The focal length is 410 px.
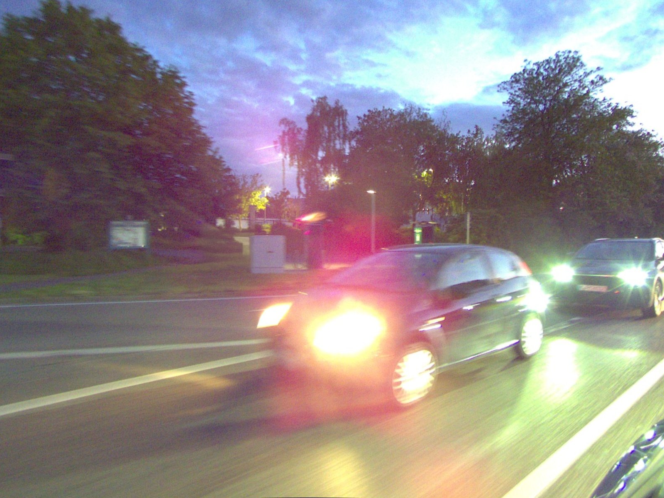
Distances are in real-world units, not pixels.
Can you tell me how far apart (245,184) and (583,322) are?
228 feet

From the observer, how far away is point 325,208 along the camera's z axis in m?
37.1

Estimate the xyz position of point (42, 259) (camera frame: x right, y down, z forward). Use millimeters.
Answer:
(-12417, 427, 17064)

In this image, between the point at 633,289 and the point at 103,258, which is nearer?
the point at 633,289

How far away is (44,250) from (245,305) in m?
17.3

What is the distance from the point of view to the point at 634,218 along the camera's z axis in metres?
45.5

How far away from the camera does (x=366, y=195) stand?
3916cm

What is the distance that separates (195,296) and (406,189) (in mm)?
31709

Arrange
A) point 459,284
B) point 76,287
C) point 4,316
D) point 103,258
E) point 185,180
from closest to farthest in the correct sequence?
1. point 459,284
2. point 4,316
3. point 76,287
4. point 103,258
5. point 185,180

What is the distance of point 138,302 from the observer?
33.1 ft

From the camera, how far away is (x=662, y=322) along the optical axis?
7.82 m

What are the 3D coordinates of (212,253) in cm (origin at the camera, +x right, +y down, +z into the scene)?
(-664, 25, 2252)

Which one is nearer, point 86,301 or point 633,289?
point 633,289

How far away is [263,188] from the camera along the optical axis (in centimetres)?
7582

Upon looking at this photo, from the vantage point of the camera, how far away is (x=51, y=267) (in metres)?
16.2

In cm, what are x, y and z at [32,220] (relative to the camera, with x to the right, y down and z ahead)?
(-1654, -148, 2193)

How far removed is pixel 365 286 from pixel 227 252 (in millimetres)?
20243

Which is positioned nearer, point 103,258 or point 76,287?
point 76,287

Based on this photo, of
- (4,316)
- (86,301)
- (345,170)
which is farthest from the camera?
(345,170)

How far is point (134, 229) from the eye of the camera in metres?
21.6

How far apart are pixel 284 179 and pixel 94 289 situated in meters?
27.1

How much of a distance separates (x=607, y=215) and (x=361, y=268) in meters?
48.0

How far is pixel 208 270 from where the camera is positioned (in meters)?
18.0
